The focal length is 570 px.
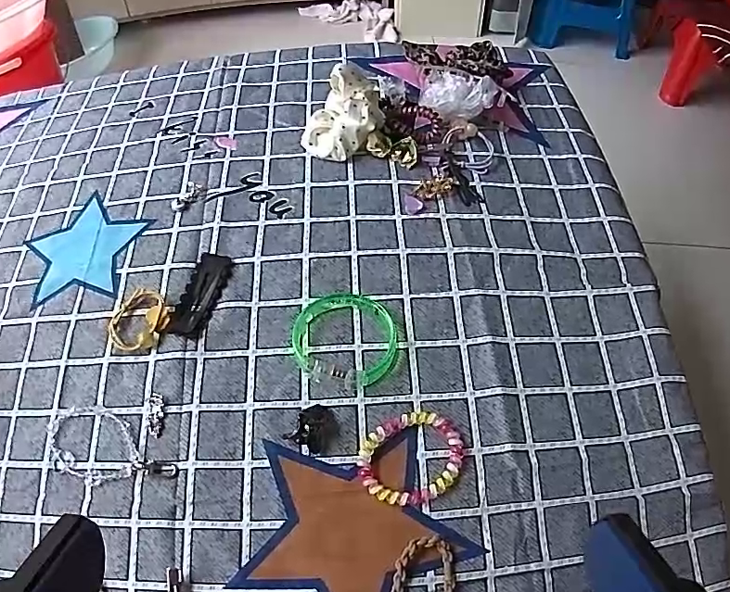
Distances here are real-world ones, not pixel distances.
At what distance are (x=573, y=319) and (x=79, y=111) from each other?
583 mm

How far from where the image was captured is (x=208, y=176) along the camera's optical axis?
20.66 inches

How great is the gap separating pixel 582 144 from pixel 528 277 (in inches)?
7.91

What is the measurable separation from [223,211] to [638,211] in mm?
1113

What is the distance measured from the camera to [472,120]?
560 millimetres

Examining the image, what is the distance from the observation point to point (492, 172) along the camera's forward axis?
53.4 centimetres

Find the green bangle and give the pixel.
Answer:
(349, 340)

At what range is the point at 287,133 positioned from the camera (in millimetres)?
559

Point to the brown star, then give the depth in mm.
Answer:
[339, 542], 341 mm

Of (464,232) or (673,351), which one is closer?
(673,351)

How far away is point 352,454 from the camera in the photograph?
37.6 cm

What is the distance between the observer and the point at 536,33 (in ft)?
5.372

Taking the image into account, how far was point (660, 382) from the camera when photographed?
1.334ft

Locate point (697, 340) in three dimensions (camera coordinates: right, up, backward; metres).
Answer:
(0.720, -0.078, -1.083)

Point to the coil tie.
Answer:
(414, 459)

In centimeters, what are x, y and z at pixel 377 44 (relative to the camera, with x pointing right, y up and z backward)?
(1.7, 31.0, -65.6)

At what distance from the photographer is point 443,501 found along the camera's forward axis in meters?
0.358

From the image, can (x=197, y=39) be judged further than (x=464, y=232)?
Yes

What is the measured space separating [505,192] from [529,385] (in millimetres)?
199

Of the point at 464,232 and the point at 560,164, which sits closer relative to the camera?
the point at 464,232
